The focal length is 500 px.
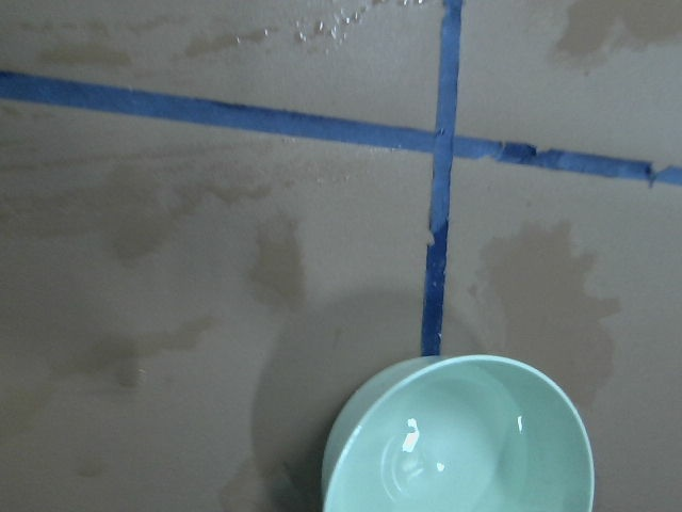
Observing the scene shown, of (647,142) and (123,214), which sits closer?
(123,214)

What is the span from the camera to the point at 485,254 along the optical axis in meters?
0.237

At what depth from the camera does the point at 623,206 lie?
0.852ft

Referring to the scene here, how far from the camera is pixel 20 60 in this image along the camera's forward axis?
7.02 inches

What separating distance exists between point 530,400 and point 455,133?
0.123m

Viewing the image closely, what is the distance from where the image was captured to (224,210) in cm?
20.2

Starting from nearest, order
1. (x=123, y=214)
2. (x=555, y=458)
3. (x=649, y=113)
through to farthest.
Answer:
(x=123, y=214), (x=555, y=458), (x=649, y=113)

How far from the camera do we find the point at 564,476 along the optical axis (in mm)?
217

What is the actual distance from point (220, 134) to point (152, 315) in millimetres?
77

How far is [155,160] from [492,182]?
0.151 meters

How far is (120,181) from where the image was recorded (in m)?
0.190

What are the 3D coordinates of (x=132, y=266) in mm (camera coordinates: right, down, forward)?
(-81, 3, 193)

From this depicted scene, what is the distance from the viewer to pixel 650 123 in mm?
262

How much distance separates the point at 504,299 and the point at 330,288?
8.8 centimetres

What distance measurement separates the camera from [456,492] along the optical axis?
0.230 m

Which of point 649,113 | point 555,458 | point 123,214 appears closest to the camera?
point 123,214

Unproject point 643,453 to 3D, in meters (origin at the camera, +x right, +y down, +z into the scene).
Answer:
(0.166, 0.107, 0.271)

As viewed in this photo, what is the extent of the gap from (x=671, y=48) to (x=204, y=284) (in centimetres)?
27.1

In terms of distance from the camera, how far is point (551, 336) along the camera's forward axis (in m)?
0.250

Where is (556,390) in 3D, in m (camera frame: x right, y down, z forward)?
(0.087, 0.053, 0.200)

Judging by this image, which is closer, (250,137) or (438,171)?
(250,137)

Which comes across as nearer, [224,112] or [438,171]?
[224,112]

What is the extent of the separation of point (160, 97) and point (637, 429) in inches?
11.40
